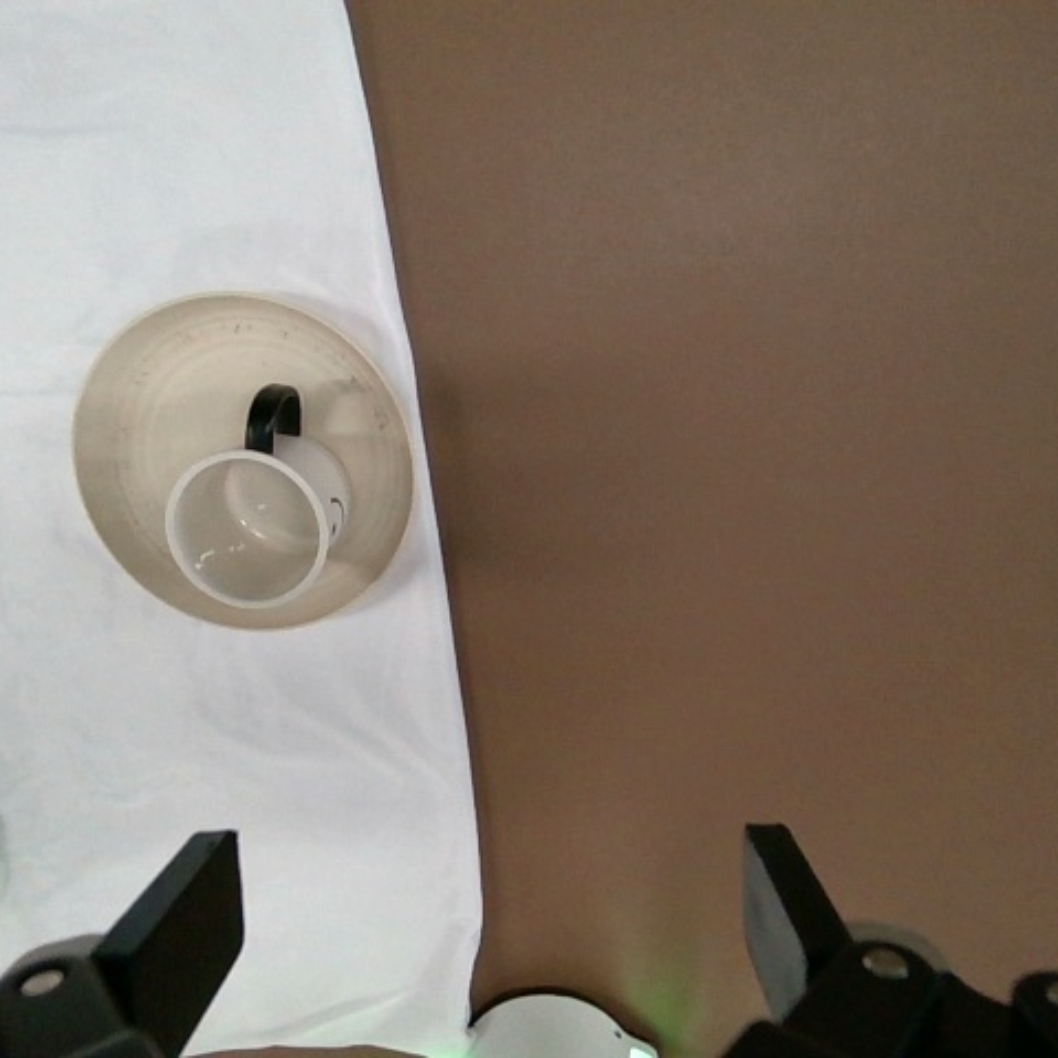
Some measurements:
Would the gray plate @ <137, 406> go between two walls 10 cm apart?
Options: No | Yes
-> No
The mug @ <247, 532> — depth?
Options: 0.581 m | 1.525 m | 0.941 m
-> 0.581 m
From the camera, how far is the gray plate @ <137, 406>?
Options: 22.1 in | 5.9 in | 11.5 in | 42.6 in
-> 22.1 in
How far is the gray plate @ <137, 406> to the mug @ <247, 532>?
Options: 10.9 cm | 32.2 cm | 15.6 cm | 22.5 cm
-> 10.9 cm
